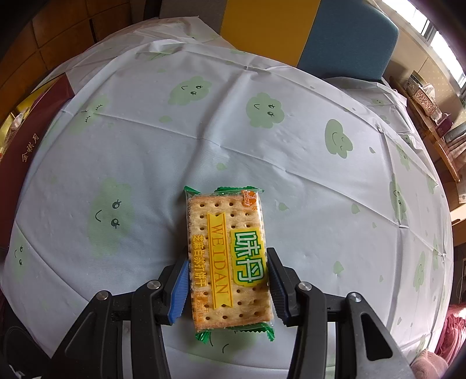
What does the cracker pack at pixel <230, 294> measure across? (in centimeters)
About 5 centimeters.

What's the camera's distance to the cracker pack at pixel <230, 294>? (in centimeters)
Roughly 9 centimeters from the viewpoint.

